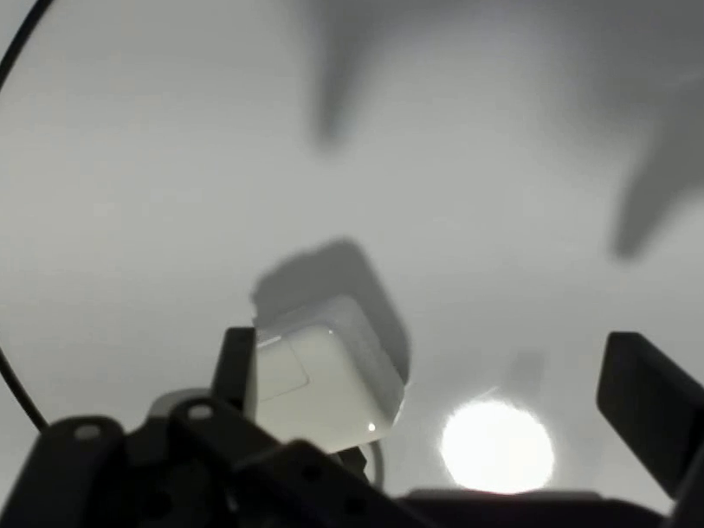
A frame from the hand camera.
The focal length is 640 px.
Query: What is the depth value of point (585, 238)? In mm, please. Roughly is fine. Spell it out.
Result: One hundred ninety-two millimetres
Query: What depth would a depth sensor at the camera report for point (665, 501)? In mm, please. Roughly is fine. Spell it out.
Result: Two hundred twelve millimetres
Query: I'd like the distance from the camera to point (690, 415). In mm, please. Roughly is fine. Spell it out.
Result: One hundred twenty-eight millimetres
